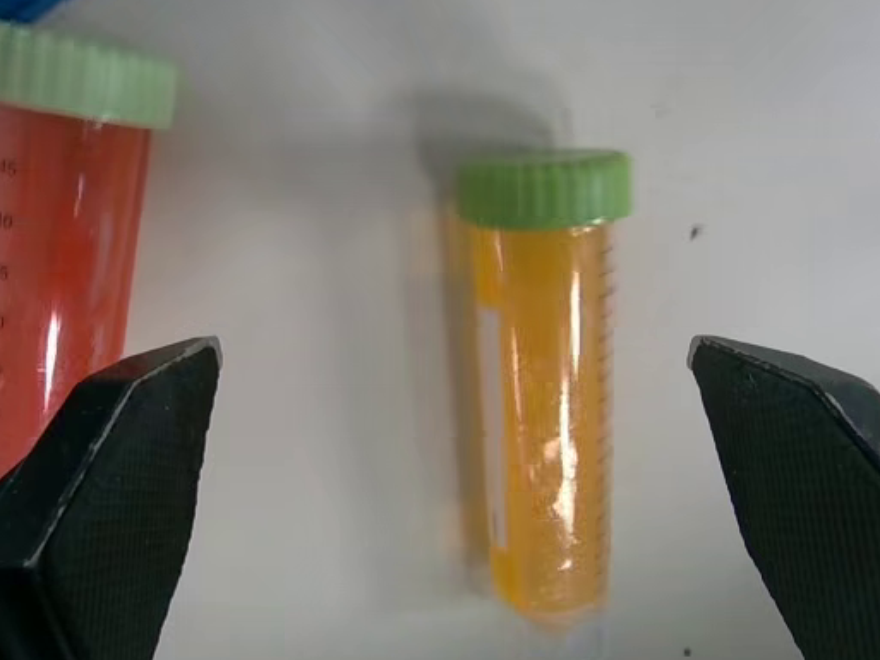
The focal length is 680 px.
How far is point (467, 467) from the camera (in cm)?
16.2
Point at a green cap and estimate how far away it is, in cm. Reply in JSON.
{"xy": [42, 69], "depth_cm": 11.0}
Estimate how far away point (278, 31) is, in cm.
13.4
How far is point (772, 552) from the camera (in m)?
0.081
